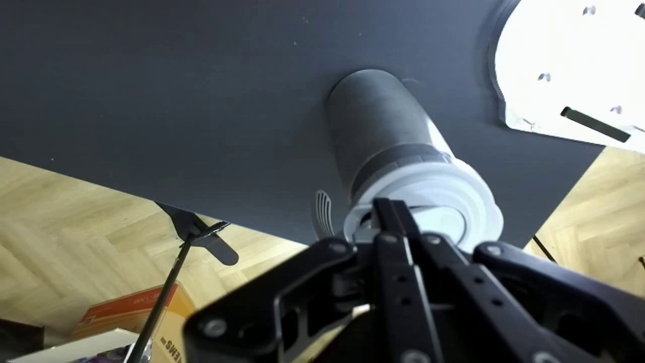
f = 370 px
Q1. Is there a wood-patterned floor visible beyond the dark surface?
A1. Yes, a light wood-patterned floor is visible.

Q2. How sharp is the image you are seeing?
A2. Somewhat soft and low-resolution

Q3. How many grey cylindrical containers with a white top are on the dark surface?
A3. There is one grey cylindrical container with a white top.

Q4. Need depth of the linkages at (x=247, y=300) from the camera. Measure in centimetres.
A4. 9

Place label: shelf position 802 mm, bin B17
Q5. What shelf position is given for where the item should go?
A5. 802 mm

